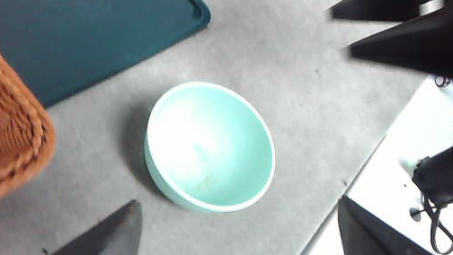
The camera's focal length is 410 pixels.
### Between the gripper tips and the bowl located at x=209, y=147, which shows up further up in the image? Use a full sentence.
In the image, the bowl located at x=209, y=147 appears further up.

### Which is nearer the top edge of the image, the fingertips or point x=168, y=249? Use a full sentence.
The fingertips are closer to the top edge than point x=168, y=249.

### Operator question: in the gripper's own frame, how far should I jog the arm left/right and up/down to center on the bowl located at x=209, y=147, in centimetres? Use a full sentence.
The alignment correction needed for the bowl located at x=209, y=147 in the gripper's own frame is 3.3 centimetres to the left and 10.7 centimetres down.

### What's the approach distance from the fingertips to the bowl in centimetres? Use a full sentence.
The fingertips would draw even with the bowl after a forward move of 26.8 centimetres.

